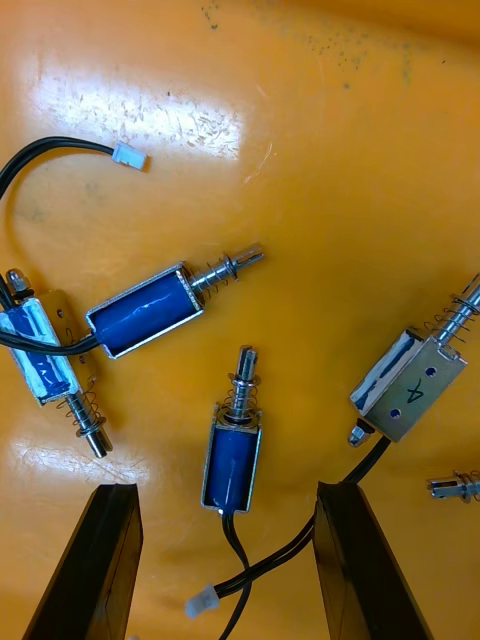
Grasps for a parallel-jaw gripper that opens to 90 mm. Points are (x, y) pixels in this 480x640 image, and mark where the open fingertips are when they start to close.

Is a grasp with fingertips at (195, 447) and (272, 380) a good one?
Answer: No

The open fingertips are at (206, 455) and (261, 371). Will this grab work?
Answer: No

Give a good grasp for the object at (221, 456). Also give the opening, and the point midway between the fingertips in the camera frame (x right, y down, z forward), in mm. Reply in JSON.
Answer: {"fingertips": [[172, 457], [290, 468]], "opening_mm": 38, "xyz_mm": [0, 50, 128]}

